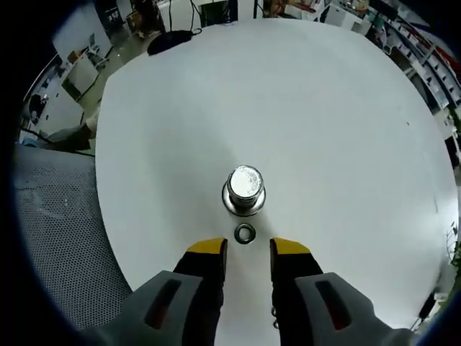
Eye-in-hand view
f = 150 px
* **the small washer width estimate:** 2 centimeters
* **depth order the small washer vs the steel threaded stud - farther:** the small washer
* **depth to the white table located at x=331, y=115:** 17 centimeters
